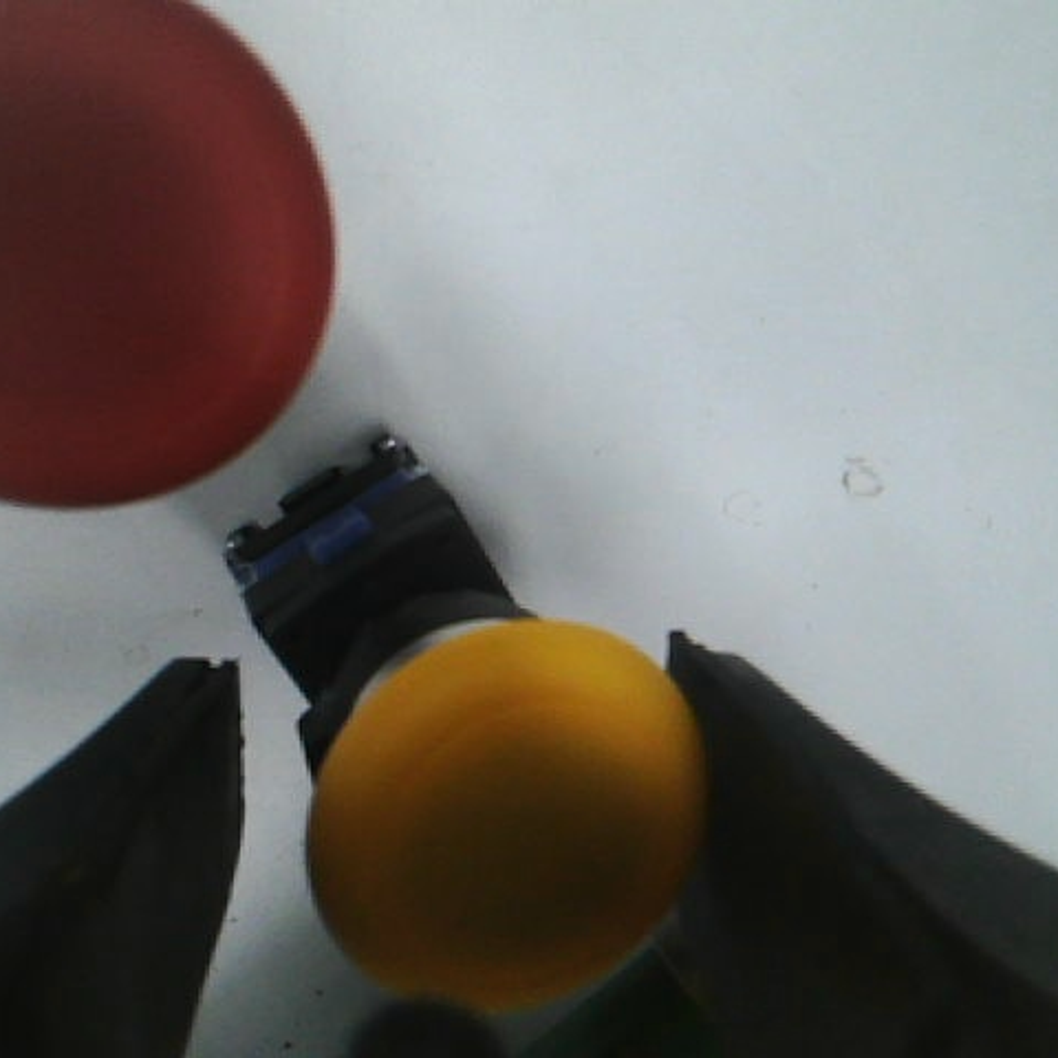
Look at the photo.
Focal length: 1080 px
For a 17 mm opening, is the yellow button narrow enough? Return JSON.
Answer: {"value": false}
